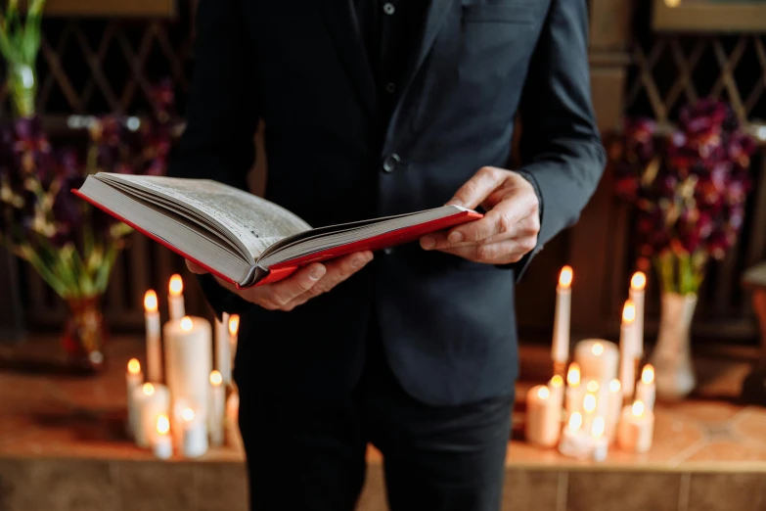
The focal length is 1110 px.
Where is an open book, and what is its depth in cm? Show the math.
Location: (246, 225)
Edge pixels: (72, 190), (480, 216)
Apparent span = √((480 − 72)² + (216 − 190)²) = 409 px
Actual span ≈ 45.7 cm
Depth = focal length × actual span ÷ apparent span = 1110 × 45.7 ÷ 409 = 124.0 cm
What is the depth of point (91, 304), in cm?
239.8
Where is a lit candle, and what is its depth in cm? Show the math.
Location: (562, 321)
Edge pixels: (559, 374), (565, 266)
Apparent span = √((565 − 559)² + (374 − 266)²) = 108 px
Actual span ≈ 20.9 cm
Depth = focal length × actual span ÷ apparent span = 1110 × 20.9 ÷ 108 = 214.8 cm
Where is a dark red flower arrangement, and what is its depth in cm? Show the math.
Location: (685, 190)
Edge pixels: (677, 292), (693, 106)
Apparent span = √((693 − 677)² + (292 − 106)²) = 187 px
Actual span ≈ 38.5 cm
Depth = focal length × actual span ÷ apparent span = 1110 × 38.5 ÷ 187 = 228.5 cm
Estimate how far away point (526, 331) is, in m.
2.750
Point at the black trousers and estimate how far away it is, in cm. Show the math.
Location: (388, 423)
Edge pixels: (244, 442), (504, 450)
Apparent span = √((504 − 244)² + (450 − 442)²) = 260 px
Actual span ≈ 34.3 cm
Depth = focal length × actual span ÷ apparent span = 1110 × 34.3 ÷ 260 = 146.4 cm
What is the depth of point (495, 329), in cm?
145.2
